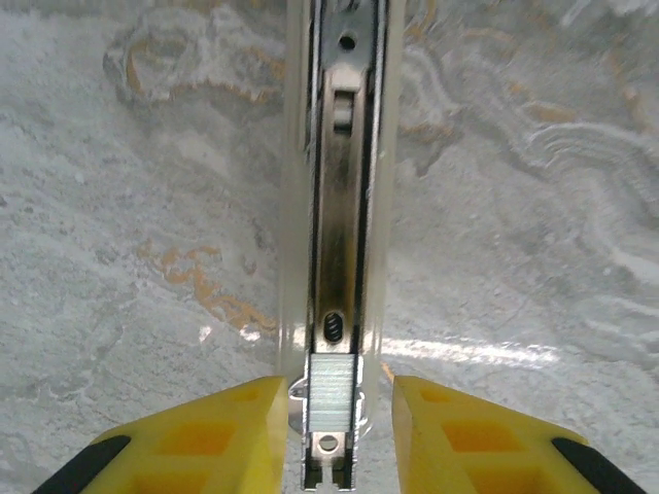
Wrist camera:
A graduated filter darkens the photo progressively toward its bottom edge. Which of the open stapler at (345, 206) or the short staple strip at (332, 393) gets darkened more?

the short staple strip

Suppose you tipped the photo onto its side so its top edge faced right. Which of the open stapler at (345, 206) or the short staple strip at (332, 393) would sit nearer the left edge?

the short staple strip

